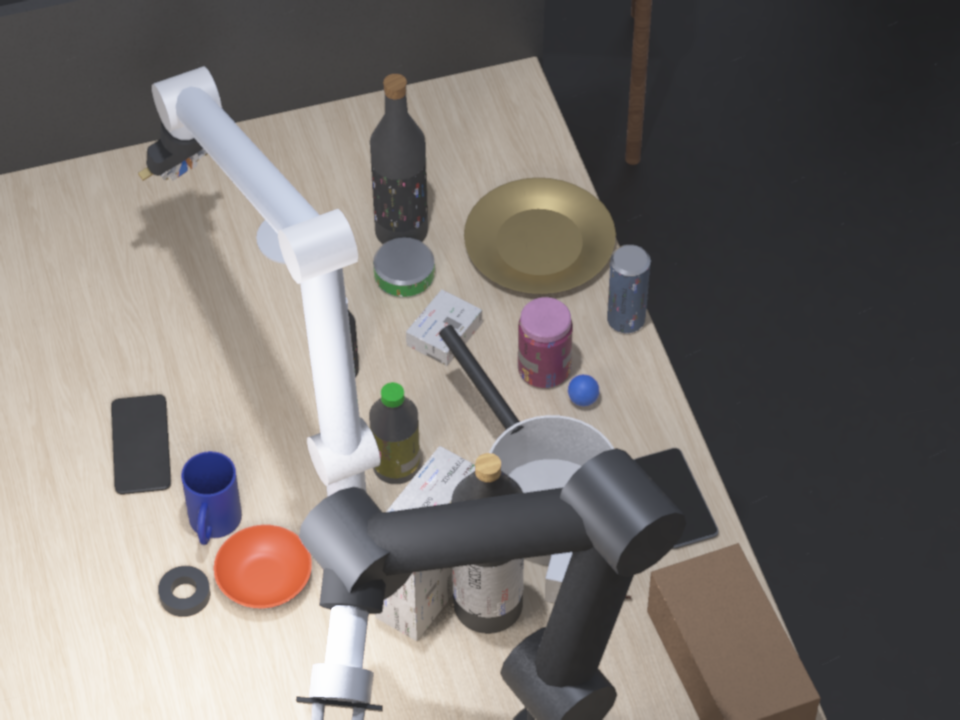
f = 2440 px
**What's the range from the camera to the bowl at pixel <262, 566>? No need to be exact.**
312 cm.

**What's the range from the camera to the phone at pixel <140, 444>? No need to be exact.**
323 cm.

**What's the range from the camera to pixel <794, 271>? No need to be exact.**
440 cm.

